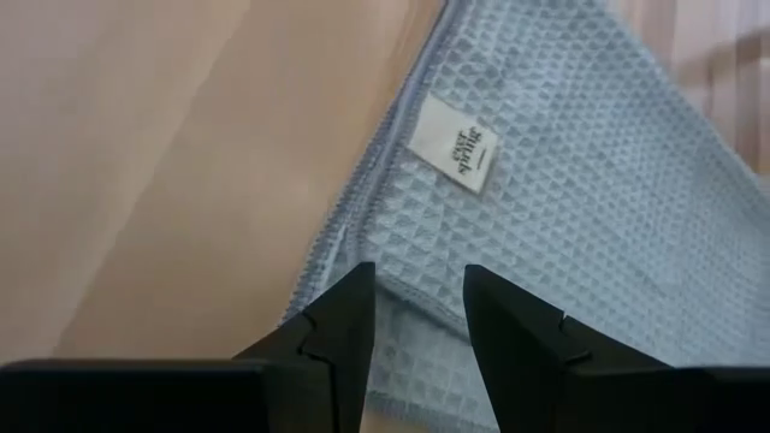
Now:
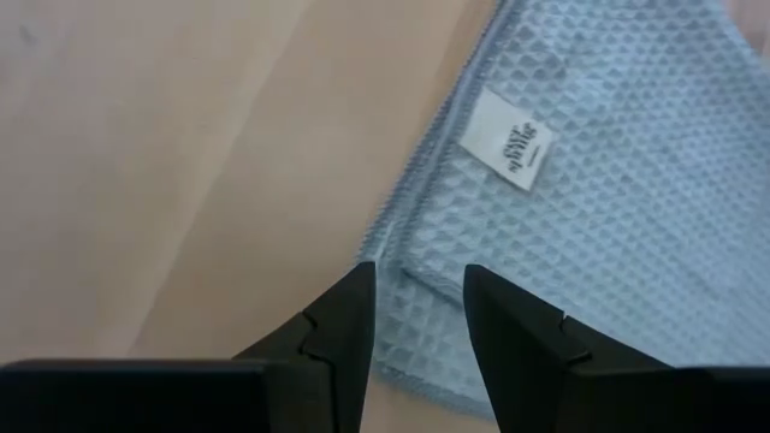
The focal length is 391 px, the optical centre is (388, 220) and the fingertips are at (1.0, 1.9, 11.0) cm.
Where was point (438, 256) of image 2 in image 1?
[395, 260]
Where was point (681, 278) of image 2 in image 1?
[630, 277]
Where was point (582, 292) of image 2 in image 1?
[540, 293]
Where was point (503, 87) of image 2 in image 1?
[446, 94]
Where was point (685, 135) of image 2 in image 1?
[616, 143]
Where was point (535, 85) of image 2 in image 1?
[477, 94]
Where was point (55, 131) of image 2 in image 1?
out of view
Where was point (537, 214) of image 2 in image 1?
[489, 216]
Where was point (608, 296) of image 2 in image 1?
[566, 297]
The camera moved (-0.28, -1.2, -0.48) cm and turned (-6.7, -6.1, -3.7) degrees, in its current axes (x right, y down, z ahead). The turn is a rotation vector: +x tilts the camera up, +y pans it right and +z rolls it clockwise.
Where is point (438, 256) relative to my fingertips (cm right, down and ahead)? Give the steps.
Match in image 1: (395, 260)
Lens distortion: small
Without the rotation = (395, 260) rotated by (6.7, 6.1, 3.7) degrees = (436, 216)
Disparity in y = 216 - 256 = -40 px
Pixels from centre = 216 - 220 = -4 px
Depth = (focal length * move down - pixels from centre * move ahead) / disparity = (391 * (-1.2) - (-4) * (-0.48)) / (-40) = (-469.2 - 1.92) / (-40) = -471.12 / (-40) = 11.8 cm
Right of the camera = (x - centre x) * depth / focal length = (438 - 388) * 11.8 / 391 = 1.5 cm
Down from the camera = (y - centre y) * depth / focal length = (256 - 220) * 11.8 / 391 = 1.1 cm
Offset = (right, down, depth) - fingertips = (1.5, 1.1, 11.8) - (1.0, 1.9, 11.0) = (0.5, -0.8, 0.8) cm
Between the fingers? maybe
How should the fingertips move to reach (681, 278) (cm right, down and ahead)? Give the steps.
Match in image 1: (630, 277)
Lens distortion: small
Without the rotation = (630, 277) rotated by (6.7, 6.1, 3.7) degrees = (685, 251)
Disparity in y = 251 - 278 = -27 px
Pixels from centre = 251 - 220 = 31 px
Depth = (focal length * move down - pixels from centre * move ahead) / disparity = (391 * (-1.2) - 31 * (-0.48)) / (-27) = (-469.2 - (-14.88)) / (-27) = -454.32 / (-27) = 16.8 cm
Right of the camera: about 12.8 cm
Down from the camera: about 2.5 cm
Offset = (right, down, depth) - fingertips = (12.8, 2.5, 16.8) - (1.0, 1.9, 11.0) = (11.8, 0.6, 5.8) cm
Between the fingers? no
